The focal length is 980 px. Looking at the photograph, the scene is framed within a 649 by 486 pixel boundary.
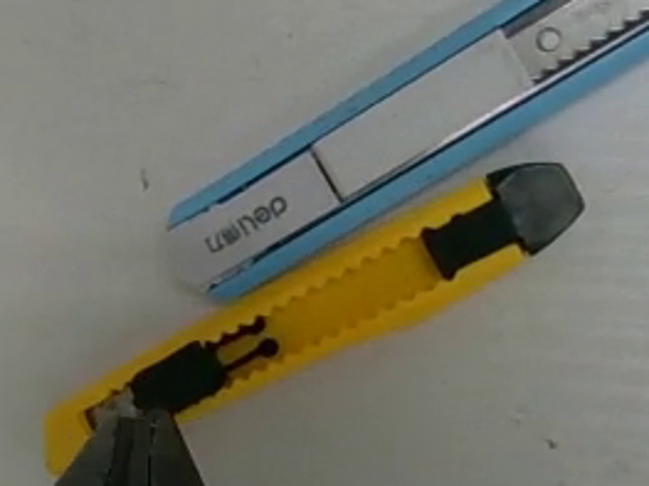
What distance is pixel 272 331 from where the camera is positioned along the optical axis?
0.17 metres

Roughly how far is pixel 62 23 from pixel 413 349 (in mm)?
83

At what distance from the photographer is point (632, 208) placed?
6.13 inches

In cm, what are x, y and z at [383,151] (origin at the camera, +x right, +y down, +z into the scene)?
(0.8, -1.4, 15.1)

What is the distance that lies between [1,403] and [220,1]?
0.09m

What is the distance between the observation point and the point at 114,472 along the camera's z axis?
111 millimetres

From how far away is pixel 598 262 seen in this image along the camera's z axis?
0.516ft

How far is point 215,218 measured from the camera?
15.8 cm

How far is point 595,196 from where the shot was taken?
0.16 meters

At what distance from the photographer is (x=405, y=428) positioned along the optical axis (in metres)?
0.17

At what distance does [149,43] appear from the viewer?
168mm

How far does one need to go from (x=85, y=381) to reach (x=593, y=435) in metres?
0.09

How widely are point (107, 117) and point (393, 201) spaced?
0.05 m

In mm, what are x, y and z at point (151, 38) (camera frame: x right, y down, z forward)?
(-30, -35, 167)

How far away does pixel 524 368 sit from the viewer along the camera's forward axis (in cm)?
16.1

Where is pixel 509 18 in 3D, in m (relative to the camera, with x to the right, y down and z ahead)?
(0.026, -0.033, 0.151)

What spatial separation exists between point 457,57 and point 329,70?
0.076ft

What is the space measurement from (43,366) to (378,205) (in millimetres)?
70
